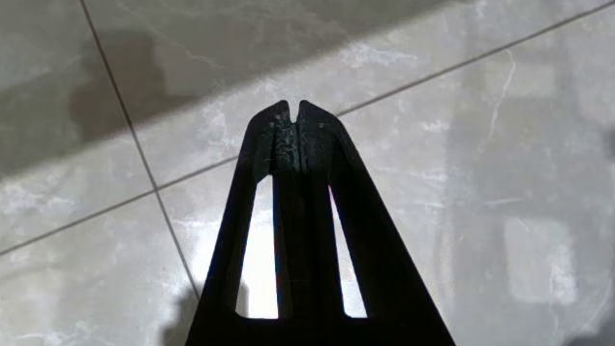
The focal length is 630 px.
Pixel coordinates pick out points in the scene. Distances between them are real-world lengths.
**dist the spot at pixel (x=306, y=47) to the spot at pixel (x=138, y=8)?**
It's about 20.7cm.

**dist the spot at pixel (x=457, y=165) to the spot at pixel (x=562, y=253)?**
It's about 14.5cm.

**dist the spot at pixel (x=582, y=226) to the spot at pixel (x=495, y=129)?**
It's about 14.0cm.

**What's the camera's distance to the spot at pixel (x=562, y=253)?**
Close to 72.3cm.

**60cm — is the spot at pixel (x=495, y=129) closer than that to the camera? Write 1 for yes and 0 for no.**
0

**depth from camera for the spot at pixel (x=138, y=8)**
73.8cm from the camera.

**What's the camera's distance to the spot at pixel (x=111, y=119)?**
Around 70.0cm.

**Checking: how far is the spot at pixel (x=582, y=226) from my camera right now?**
Looks like 73.3cm.

